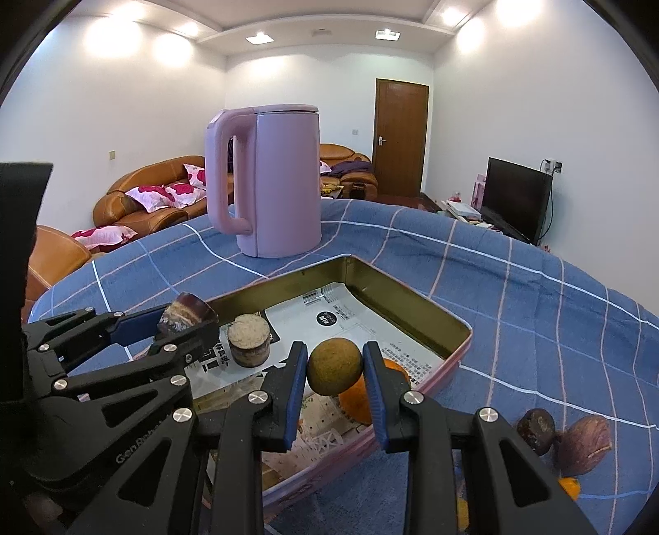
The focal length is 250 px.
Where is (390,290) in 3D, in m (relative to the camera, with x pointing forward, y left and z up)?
(0.227, -0.053, -0.007)

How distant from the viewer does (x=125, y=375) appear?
0.236 feet

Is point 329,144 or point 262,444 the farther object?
point 329,144

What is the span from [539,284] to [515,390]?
165mm

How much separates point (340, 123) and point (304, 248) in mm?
4029

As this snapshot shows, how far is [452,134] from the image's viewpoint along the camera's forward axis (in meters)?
2.595

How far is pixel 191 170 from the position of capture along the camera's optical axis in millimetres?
2469

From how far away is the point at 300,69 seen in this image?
304.0 cm

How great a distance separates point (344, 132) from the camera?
3581 millimetres

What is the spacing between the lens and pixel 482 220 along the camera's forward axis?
1686mm

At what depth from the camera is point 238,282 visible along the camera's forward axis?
0.293 meters

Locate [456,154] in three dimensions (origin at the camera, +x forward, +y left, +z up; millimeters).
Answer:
(2547, -1530, 1582)

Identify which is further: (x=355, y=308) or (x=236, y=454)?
(x=355, y=308)

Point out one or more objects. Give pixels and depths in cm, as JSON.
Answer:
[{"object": "tray", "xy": [411, 296], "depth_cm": 20.8}, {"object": "round brown-green fruit", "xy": [335, 366], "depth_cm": 10.6}]

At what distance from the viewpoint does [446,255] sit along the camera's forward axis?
1.023 feet

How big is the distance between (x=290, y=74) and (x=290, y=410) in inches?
183.69

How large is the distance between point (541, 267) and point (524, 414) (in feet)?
0.687

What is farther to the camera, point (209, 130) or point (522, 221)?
point (522, 221)
